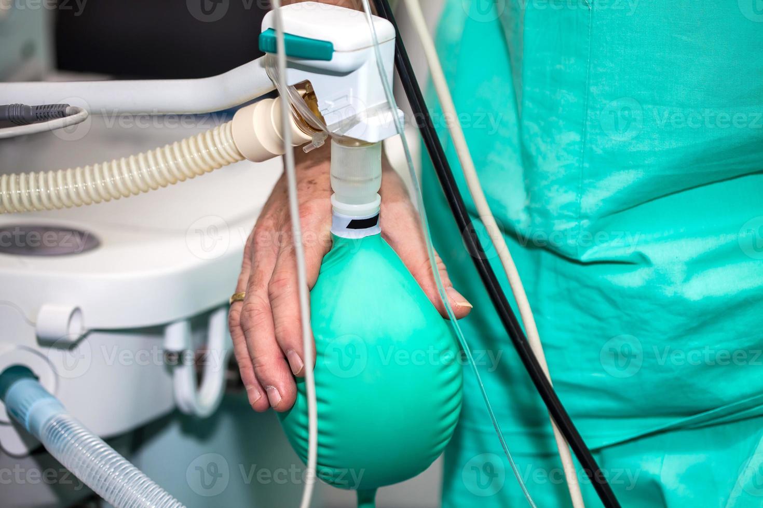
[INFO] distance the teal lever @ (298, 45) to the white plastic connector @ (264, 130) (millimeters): 78
